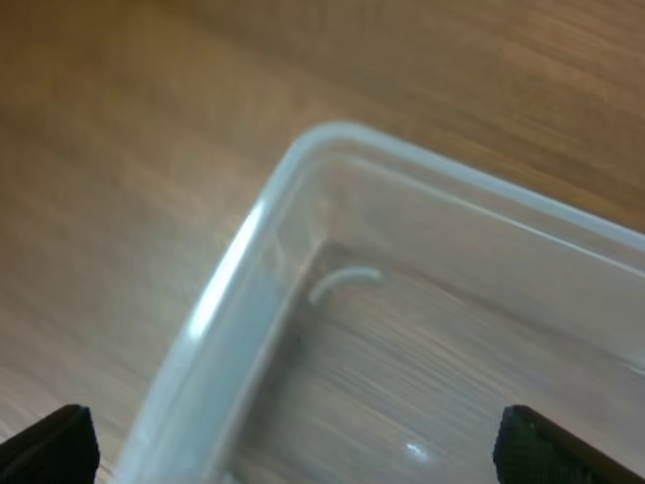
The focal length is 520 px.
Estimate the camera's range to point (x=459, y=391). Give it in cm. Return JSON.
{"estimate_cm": 25.0}
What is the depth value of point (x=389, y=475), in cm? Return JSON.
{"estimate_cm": 23.9}
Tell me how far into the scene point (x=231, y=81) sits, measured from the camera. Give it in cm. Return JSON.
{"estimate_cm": 29.7}
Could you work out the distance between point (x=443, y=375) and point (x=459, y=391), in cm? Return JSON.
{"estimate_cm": 1.0}
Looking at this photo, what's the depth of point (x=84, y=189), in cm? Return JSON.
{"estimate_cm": 27.8}
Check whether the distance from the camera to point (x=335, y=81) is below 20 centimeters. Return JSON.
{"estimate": false}
